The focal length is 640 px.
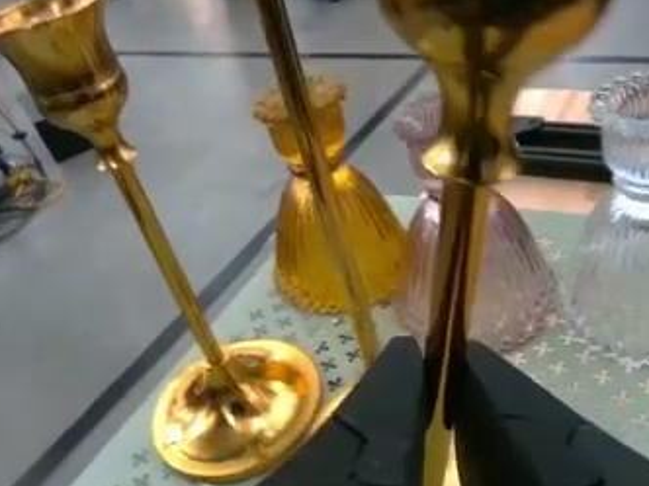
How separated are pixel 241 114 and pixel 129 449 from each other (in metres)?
2.750

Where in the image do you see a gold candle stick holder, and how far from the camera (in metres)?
(477, 16), 0.073 metres

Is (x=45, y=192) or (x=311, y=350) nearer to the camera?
(x=311, y=350)

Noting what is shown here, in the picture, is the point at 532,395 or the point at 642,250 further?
the point at 642,250

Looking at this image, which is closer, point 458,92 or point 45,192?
point 458,92

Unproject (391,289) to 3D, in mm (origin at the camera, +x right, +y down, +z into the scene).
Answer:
(31, 21, 283)

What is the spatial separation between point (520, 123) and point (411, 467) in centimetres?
59.4

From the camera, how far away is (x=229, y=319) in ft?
0.970

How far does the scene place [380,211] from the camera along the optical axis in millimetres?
291

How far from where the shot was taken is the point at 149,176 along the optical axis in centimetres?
261.1

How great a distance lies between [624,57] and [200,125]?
180.5cm

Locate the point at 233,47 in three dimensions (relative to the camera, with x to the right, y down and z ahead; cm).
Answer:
(-48.1, -105.3, 349.0)

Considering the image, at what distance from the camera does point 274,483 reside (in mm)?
62

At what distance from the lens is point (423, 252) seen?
243 millimetres

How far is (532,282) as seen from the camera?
9.50 inches

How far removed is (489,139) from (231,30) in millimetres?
3900

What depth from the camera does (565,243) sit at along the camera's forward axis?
0.903ft

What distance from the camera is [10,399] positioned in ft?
5.984
